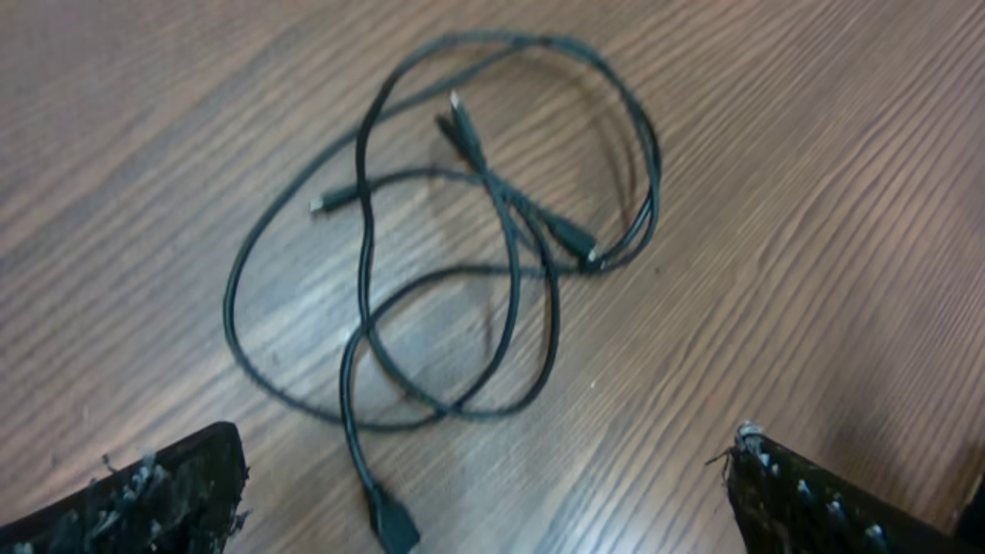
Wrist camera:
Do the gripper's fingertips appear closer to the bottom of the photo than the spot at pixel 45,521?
No.
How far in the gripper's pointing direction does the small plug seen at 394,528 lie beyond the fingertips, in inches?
The small plug seen at 394,528 is 3.2 inches ahead.
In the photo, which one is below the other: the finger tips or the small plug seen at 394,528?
The small plug seen at 394,528 appears below the finger tips in the photo.
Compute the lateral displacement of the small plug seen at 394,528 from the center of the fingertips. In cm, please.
4.4 centimetres to the left.
